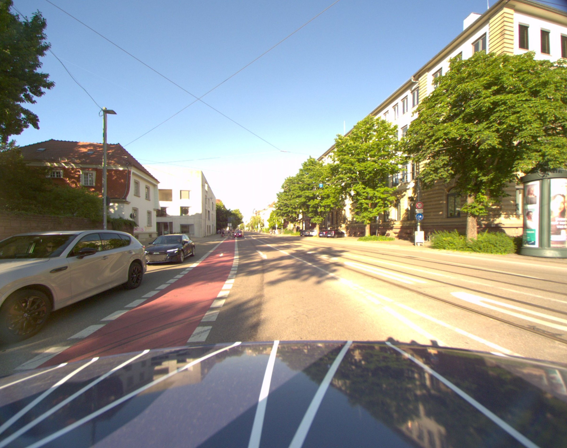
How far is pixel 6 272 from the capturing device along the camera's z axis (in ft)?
10.7

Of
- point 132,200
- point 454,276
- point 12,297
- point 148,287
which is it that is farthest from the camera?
point 132,200

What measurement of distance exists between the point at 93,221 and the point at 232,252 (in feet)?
31.8

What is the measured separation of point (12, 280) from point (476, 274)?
1182 cm

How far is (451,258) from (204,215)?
4373cm

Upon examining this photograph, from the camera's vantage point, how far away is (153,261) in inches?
367

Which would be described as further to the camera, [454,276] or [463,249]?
[463,249]

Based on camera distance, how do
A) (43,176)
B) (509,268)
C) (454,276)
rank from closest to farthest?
(454,276) → (509,268) → (43,176)

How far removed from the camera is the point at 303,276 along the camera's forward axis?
764cm

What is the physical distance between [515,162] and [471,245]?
579 cm

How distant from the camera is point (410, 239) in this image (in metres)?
26.8

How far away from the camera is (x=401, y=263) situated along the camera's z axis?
34.0 ft

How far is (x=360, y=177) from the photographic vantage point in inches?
986

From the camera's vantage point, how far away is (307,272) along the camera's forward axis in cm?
841

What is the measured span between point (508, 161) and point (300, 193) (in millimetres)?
30859

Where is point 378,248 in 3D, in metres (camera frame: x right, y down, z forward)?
(8.06, 2.09, 18.67)

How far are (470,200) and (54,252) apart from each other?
67.3ft

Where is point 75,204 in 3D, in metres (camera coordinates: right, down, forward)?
(-13.67, -1.27, 13.78)

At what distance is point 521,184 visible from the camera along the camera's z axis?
1250 cm

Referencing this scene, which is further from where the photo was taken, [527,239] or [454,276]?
[527,239]

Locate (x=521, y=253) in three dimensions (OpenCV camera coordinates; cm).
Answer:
(1299, 161, 1219)

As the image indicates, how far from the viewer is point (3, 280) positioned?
2945mm

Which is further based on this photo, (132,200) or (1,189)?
(132,200)
